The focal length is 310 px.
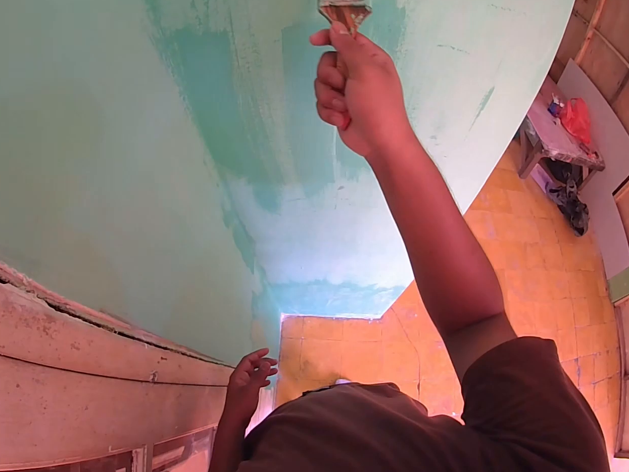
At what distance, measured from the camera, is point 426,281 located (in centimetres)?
31.4

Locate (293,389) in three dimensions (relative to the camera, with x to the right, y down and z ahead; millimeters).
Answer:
(-88, 726, 1346)

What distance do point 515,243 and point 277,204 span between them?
180.8 centimetres

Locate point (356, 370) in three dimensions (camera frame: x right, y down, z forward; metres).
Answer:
(0.219, 0.653, 1.420)

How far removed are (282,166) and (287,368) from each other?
3.793ft

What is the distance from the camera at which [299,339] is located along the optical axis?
1.476 m

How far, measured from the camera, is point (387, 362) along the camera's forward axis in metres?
1.437

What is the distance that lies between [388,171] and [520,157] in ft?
7.650

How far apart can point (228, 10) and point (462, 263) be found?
1.201 ft

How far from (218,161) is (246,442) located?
49.0 centimetres

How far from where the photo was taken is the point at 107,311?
0.774ft

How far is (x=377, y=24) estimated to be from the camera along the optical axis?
29.2 cm

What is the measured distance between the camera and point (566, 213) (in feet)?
5.702

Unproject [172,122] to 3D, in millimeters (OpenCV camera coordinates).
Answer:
(-181, -151, 357)

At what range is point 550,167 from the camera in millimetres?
2215

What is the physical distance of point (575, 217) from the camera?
1.705 metres

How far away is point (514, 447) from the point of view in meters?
0.144
